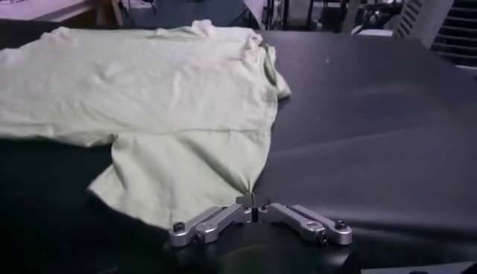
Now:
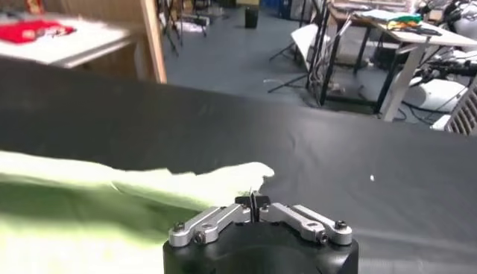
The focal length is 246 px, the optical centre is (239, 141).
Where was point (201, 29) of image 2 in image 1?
[150, 5]
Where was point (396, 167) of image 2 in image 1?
[342, 54]
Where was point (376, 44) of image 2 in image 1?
[322, 4]
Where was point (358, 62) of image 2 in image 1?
[308, 23]
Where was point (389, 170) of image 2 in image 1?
[338, 56]
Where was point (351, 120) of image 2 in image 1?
[307, 34]
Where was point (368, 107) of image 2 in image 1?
hidden
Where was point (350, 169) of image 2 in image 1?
[311, 58]
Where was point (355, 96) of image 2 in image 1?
hidden
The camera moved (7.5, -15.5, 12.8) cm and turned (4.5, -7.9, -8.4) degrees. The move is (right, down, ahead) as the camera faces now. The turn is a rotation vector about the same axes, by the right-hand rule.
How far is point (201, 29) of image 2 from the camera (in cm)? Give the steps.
In image 1: (150, 5)
Lens distortion: small
With the camera's turn undone = (150, 5) rotated by (-4.5, 7.9, 8.4) degrees = (207, 25)
Disparity in x = 207 - 201 = 6 px, too small to triangulate
Depth by eye ~ 444.2 cm
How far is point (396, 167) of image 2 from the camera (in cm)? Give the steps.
In image 1: (342, 54)
Lens distortion: small
With the camera's turn undone = (342, 54) rotated by (-4.5, 7.9, 8.4) degrees = (393, 89)
Disparity in y = 89 - 167 = -78 px
Pixels from centre = 89 - 141 = -52 px
Depth = (focal length * move down - pixels from centre * move ahead) / disparity = (246 * (-15.5) - (-52) * 12.8) / (-78) = (-3813 - (-665.6)) / (-78) = -3147.4 / (-78) = 40.4 cm
